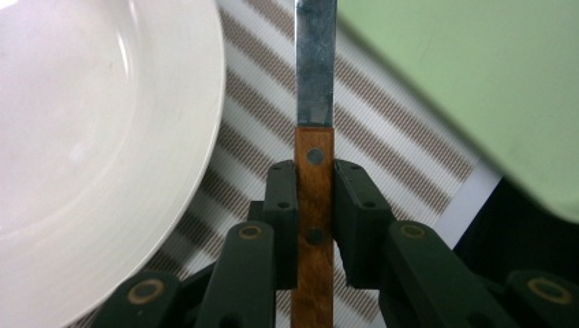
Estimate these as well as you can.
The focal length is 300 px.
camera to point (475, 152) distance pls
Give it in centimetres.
17.1 centimetres
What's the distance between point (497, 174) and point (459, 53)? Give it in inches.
2.9 inches
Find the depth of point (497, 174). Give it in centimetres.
17.1 centimetres
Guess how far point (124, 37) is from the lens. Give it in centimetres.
14.7 centimetres
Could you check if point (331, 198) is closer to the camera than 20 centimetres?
yes
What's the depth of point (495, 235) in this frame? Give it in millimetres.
172 millimetres
